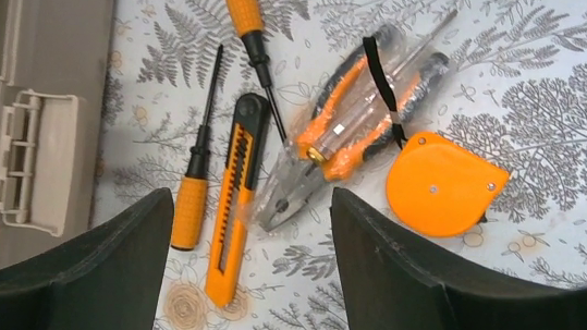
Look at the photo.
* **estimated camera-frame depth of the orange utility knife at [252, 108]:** 31cm
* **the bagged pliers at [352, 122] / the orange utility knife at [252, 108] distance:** 7cm
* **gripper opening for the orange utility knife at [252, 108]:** 2cm
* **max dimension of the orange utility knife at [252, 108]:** 16cm
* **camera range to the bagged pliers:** 27cm
